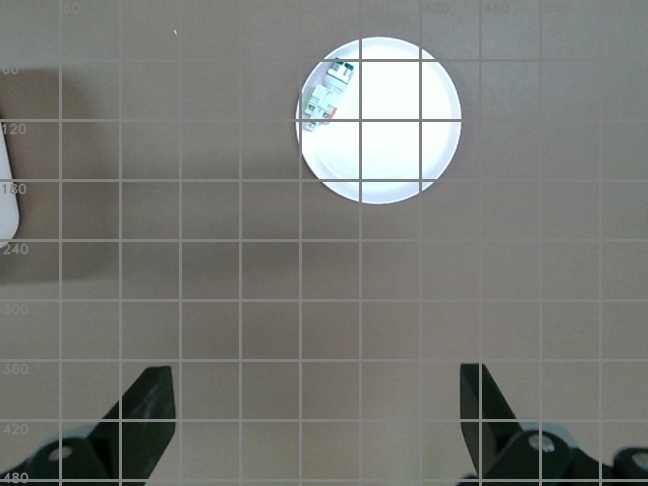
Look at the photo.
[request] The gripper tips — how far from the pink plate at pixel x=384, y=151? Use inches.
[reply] 16.5 inches
